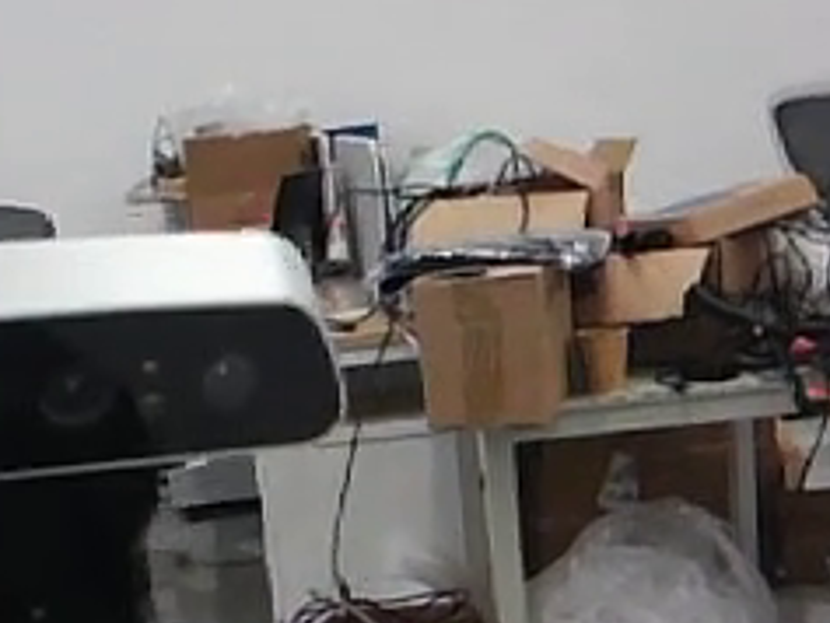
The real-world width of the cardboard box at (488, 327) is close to 19 centimeters.
